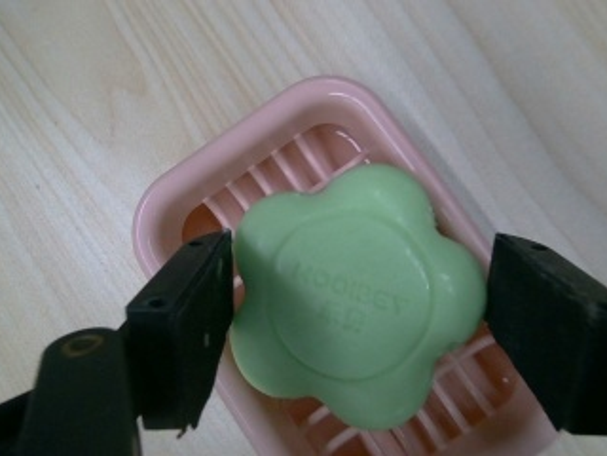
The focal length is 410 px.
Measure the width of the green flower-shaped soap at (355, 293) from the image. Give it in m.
Just about 0.059 m.

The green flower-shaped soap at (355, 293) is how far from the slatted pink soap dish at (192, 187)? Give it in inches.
Close to 2.3 in.

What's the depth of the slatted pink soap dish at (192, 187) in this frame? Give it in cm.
12.1 cm, roughly.

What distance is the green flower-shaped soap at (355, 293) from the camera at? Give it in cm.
I'd estimate 9.6 cm.

